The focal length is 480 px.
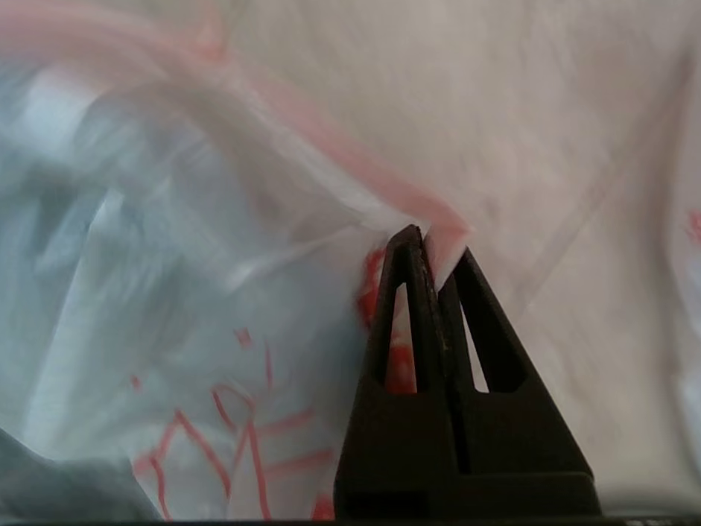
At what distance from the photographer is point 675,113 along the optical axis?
1.027 ft

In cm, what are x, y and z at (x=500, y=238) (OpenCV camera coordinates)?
(11.3, -1.9, 35.1)

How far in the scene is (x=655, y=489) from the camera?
1.199 feet

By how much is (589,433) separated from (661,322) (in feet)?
0.340

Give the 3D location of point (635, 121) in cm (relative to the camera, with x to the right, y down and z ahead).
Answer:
(20.0, -9.9, 32.0)

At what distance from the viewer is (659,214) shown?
0.326 metres

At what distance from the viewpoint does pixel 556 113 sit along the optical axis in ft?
1.077

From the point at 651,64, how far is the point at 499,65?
0.104 meters

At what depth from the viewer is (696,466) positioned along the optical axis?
356mm

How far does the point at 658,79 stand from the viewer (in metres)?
0.313

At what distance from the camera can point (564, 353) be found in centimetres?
35.8

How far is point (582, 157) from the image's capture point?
12.99 inches

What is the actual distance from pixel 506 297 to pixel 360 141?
0.530 feet

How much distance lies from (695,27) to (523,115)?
4.96 inches

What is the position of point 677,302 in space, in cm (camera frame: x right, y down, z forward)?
(24.0, 2.9, 33.2)

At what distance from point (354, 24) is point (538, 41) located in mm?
130

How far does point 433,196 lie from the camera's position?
355 millimetres

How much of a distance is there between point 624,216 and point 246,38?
0.305 m
